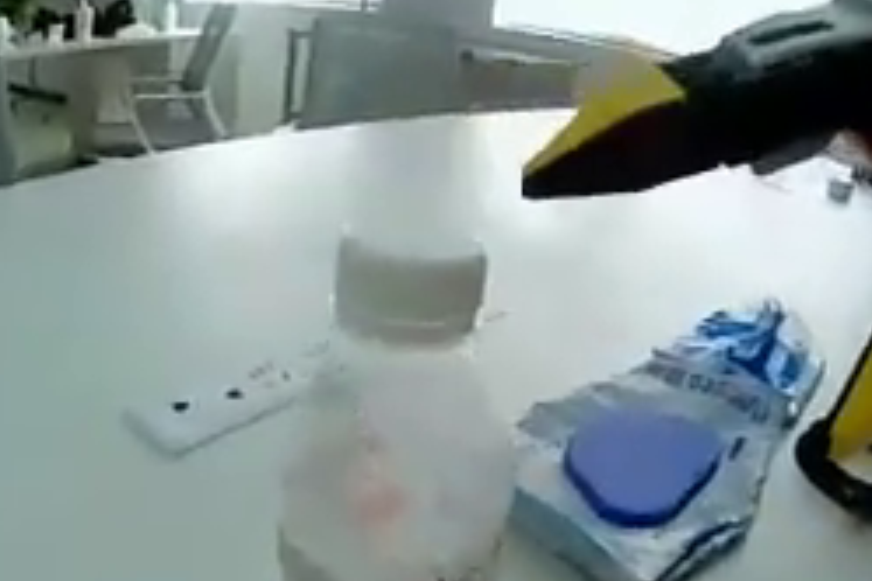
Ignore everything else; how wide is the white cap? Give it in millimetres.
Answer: ~19 millimeters.
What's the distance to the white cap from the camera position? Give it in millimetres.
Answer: ~145 millimeters.
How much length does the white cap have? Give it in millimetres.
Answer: ~30 millimeters.
